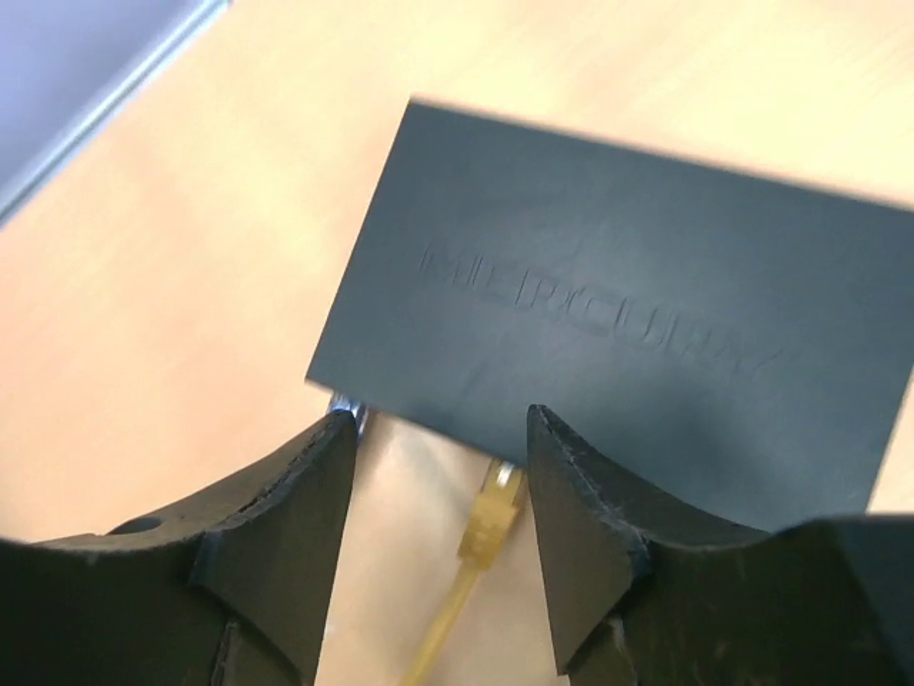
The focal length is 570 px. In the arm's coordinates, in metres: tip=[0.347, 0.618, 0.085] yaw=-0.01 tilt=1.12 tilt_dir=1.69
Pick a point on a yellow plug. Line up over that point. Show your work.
Yellow plug: at (493, 522)
Where the gripper would land: (459, 426)
Error right in the picture ≈ 0.008 m
Error up in the picture ≈ -0.028 m
Picture right, in the arm's axes = (cos(yaw), sin(yaw)) = (cos(-0.01), sin(-0.01)) = (1.000, -0.010)
Picture up, in the arm's axes = (-sin(yaw), cos(yaw)) = (0.010, 1.000)
Move = error right × picture right + error up × picture up = 0.008 × (1.000, -0.010) + (-0.028) × (0.010, 1.000) = (0.008, -0.028) m
New position = tip + move = (0.347, 0.618) + (0.008, -0.028) = (0.355, 0.590) m
Length of the move = √(0.008² + (-0.028)²) = 0.029 m
Lined up to begin with (within 0.02 m)? 0.029 ≥ 0.02, so no
